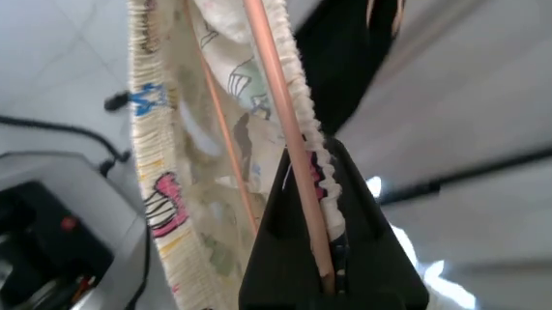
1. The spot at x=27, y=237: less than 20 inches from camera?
no
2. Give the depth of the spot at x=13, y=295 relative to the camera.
28.3 inches
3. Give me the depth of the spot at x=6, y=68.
39.8 inches
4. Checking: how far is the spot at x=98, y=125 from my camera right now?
42.1 inches
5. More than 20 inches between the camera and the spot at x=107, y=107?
yes
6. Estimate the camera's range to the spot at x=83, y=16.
45.0 inches
